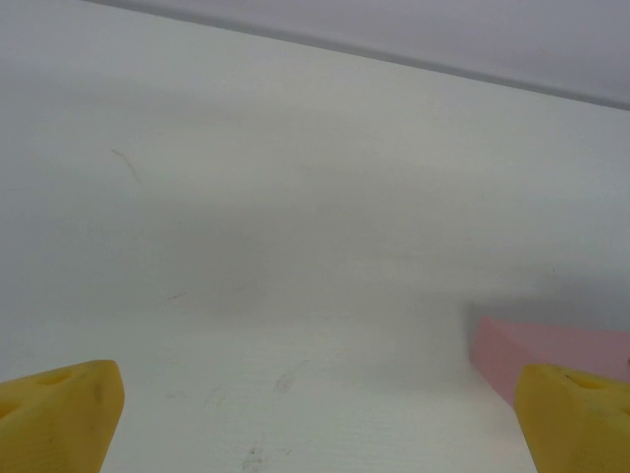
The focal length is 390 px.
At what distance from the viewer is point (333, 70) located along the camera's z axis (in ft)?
1.482

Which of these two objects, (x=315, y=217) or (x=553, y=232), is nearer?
(x=315, y=217)

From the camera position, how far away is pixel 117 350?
262mm

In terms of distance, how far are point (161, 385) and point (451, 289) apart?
0.800ft

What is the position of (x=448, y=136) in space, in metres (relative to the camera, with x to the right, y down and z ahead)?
(0.150, -0.112, 0.441)

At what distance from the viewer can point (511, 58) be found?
0.513 m

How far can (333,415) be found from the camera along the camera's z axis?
273 mm

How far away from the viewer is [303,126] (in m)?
0.400

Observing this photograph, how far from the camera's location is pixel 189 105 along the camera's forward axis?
37.9 cm

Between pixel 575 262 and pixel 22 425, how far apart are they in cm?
45.4

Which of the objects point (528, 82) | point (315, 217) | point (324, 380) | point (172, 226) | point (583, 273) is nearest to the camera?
point (324, 380)

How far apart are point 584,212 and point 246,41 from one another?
0.423m

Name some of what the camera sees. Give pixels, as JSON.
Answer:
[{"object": "box", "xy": [555, 346]}]

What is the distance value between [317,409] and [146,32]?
1.345 feet

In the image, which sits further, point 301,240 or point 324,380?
point 301,240

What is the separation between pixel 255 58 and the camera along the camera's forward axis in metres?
0.433

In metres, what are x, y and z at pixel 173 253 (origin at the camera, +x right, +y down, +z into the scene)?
(-0.110, 0.013, 0.304)

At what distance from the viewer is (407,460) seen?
0.885 ft
